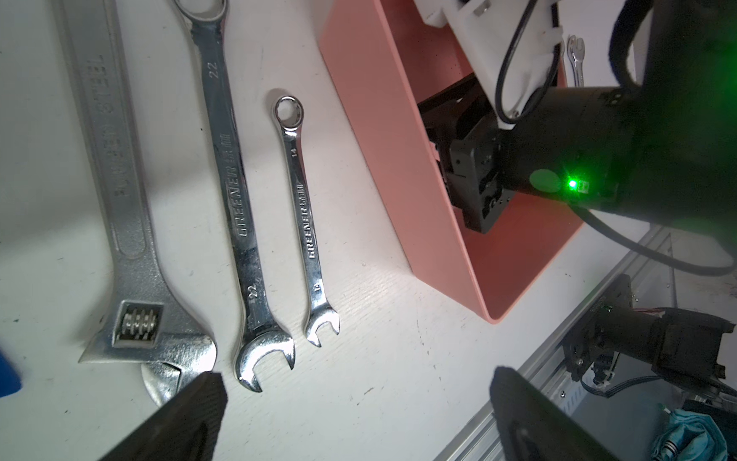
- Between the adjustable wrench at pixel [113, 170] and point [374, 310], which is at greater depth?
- Point [374, 310].
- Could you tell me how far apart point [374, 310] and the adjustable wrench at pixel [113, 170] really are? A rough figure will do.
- Around 202 mm.
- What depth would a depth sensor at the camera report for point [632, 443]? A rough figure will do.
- Around 558 mm.
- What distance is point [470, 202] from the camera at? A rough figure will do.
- Around 181 mm.
